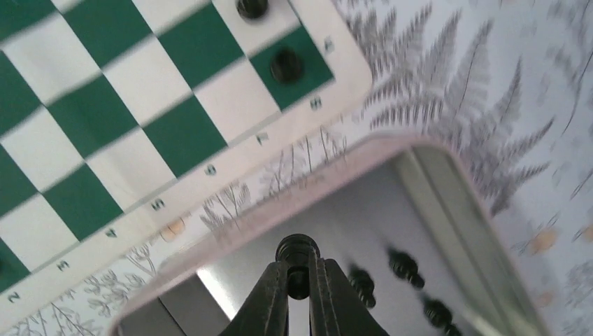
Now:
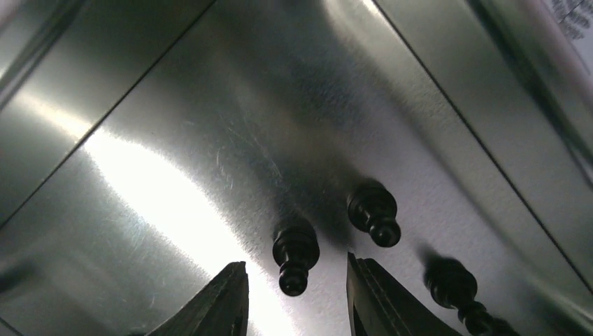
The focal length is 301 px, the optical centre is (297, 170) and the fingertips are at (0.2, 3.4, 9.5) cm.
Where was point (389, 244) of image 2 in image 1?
[419, 286]
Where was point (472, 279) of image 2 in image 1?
[450, 312]
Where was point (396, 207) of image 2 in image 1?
[417, 267]
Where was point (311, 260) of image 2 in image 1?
[370, 289]
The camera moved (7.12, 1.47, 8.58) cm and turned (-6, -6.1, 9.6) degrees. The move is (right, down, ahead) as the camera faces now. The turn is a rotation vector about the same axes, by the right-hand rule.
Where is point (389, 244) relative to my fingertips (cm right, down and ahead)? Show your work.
Same point in image 1: (419, 286)
Lens distortion: small
Corrected for the turn = (419, 286) rotated by (6, 6.1, -9.6) degrees = (469, 232)
Parallax in x = 469 - 389 = 80 px
Pixels from centre = 469 - 297 = 172 px
Depth = (focal length · move right - pixels from centre · move ahead) / parallax = (301 · 7.12 - 172 · 8.58) / 80 = (2143.12 - 1475.76) / 80 = 667.36 / 80 = 8.3 cm
Right of the camera = (x - centre x) · depth / focal length = (389 - 297) · 8.3 / 301 = 2.5 cm
Down from the camera = (y - centre y) · depth / focal length = (244 - 170) · 8.3 / 301 = 2.0 cm
Offset = (right, down, depth) - fingertips = (2.5, 2.0, 8.3) - (0.2, 3.4, 9.5) = (2.3, -1.4, -1.2) cm
If I closed now, would that point be between the fingertips? maybe
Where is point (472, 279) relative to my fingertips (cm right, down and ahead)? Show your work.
Same point in image 1: (450, 312)
Lens distortion: small
Corrected for the turn = (450, 312) rotated by (6, 6.1, -9.6) degrees = (506, 253)
Parallax in x = 506 - 472 = 34 px
Pixels from centre = 506 - 297 = 209 px
Depth = (focal length · move right - pixels from centre · move ahead) / parallax = (301 · 7.12 - 209 · 8.58) / 34 = (2143.12 - 1793.22) / 34 = 349.9 / 34 = 10.3 cm
Right of the camera = (x - centre x) · depth / focal length = (472 - 297) · 10.3 / 301 = 6.0 cm
Down from the camera = (y - centre y) · depth / focal length = (279 - 170) · 10.3 / 301 = 3.7 cm
Offset = (right, down, depth) - fingertips = (6.0, 3.7, 10.3) - (0.2, 3.4, 9.5) = (5.8, 0.3, 0.8) cm
If I closed now, would that point be between the fingertips? no
